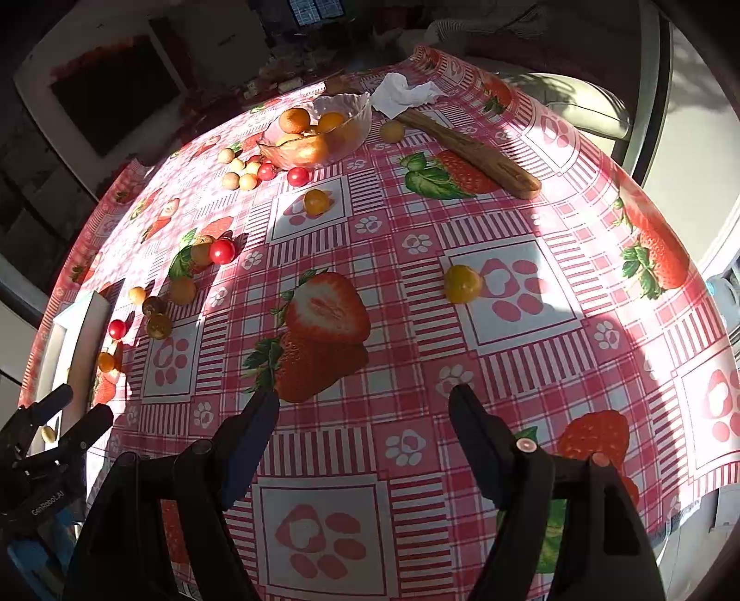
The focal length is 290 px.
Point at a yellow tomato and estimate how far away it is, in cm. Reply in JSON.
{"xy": [463, 285], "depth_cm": 14.4}
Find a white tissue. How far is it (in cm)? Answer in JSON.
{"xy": [391, 96], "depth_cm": 26.9}
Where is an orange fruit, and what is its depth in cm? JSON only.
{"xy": [294, 119], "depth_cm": 25.1}
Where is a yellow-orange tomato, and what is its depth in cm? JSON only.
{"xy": [317, 203], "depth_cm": 20.9}
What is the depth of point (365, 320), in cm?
16.2
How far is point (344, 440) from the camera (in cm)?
13.1
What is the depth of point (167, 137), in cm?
203.0
